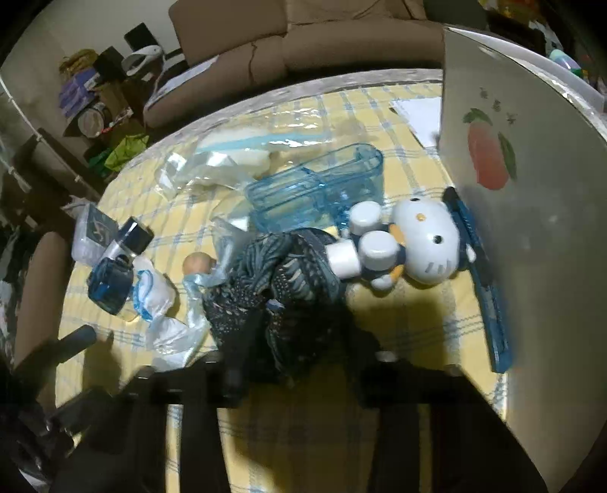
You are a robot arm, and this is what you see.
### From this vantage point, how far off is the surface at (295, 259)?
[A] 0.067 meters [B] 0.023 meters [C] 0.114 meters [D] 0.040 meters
C

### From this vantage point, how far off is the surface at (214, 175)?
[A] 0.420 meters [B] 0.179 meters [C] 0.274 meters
B

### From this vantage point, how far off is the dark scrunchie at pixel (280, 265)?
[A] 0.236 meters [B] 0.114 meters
B

